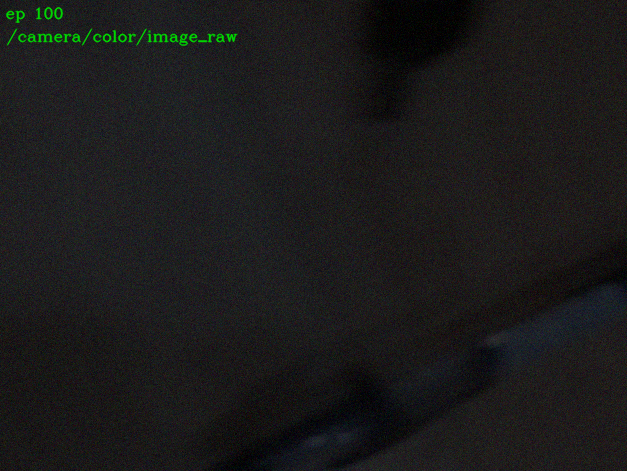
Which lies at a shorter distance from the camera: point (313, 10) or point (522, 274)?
point (313, 10)
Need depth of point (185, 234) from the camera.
16.7 cm
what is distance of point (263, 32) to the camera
16.7 cm
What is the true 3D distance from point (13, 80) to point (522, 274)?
12.5 cm
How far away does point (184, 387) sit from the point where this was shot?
17.3 cm
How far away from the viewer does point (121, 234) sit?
16.1 cm
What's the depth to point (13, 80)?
14.7 cm
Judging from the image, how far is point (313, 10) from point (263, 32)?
1.1 cm
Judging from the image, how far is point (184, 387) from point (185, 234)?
3.2 cm
